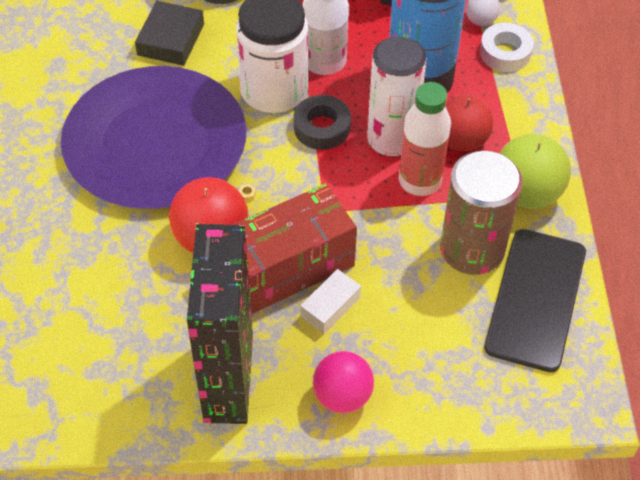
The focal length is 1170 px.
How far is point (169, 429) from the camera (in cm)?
107.3
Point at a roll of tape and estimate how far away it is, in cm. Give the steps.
Location: (318, 134)
Opposite edges: (294, 122), (350, 122)
Apparent span = 350 − 294 = 56 px
Real span ≈ 6.0 cm
Distance from the camera = focal length × real span ÷ apparent span = 1170 × 6.0 ÷ 56 = 125.4 cm
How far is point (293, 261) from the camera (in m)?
1.108
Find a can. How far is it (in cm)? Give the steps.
Location: (480, 212)
Opposite edges: (446, 205), (513, 220)
Apparent span = √((513 − 446)² + (220 − 205)²) = 69 px
Real span ≈ 6.5 cm
Distance from the camera = focal length × real span ÷ apparent span = 1170 × 6.5 ÷ 69 = 110.2 cm
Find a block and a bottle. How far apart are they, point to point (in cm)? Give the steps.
Block: pixel (330, 301), depth ≈ 112.7 cm
Bottle: pixel (425, 141), depth ≈ 115.3 cm
Gap across the image ≈ 18.2 cm
Depth gap = 115.3 − 112.7 = 2.6 cm
Total distance = √(gap across the image² + depth gap²) = √(18.2² + 2.6²) = 18.4 cm
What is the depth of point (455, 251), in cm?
114.7
